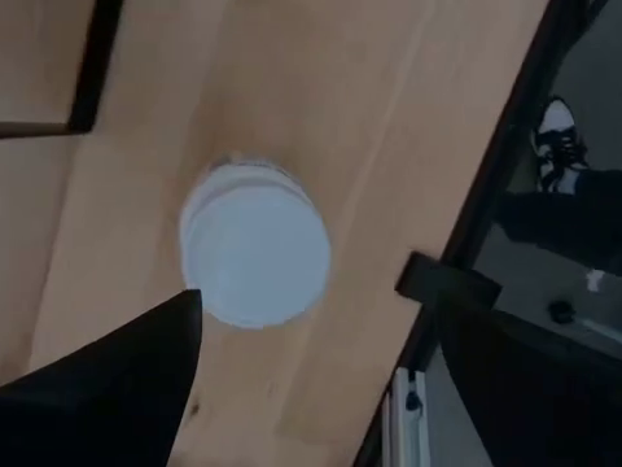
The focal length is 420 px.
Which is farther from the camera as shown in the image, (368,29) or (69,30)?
(368,29)

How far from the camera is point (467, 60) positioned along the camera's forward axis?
0.722 ft

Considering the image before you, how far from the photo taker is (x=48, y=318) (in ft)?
0.67

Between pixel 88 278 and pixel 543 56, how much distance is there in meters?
0.26

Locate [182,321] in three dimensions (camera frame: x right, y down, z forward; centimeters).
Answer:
(-2.7, 1.8, 8.6)

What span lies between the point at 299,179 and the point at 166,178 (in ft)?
0.22

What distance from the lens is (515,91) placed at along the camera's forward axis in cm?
23.0

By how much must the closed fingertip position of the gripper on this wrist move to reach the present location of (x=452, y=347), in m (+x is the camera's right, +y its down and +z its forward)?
(0.029, 0.006, -0.011)

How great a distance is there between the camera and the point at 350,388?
254mm

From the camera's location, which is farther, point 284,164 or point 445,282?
point 445,282

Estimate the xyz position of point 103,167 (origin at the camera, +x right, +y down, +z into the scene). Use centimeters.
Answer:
(-9.8, -3.1, 19.3)

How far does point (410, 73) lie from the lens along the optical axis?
0.21m

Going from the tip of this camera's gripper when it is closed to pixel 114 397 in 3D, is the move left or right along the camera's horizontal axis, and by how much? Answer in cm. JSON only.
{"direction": "left", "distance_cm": 3.2}

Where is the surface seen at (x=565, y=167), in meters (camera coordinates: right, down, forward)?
(0.651, -0.167, 1.108)

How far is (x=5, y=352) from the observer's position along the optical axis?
202 mm

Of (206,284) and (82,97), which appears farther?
(82,97)

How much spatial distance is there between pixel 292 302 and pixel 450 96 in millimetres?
154

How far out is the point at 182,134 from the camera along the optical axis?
0.20 m

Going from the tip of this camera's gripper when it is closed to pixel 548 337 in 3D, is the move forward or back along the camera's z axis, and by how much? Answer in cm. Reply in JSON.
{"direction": "back", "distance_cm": 3.1}

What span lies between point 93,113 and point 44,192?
44mm

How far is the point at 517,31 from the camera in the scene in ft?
0.73

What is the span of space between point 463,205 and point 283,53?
127 millimetres

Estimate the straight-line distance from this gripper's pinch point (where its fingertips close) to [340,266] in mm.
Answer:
123

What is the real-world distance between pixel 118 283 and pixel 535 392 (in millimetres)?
192

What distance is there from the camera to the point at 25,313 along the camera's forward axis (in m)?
0.20

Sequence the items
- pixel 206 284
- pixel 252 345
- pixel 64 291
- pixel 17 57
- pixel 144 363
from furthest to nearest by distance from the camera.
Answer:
1. pixel 252 345
2. pixel 64 291
3. pixel 17 57
4. pixel 206 284
5. pixel 144 363

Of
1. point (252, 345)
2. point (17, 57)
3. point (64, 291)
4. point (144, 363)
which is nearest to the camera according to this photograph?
point (144, 363)
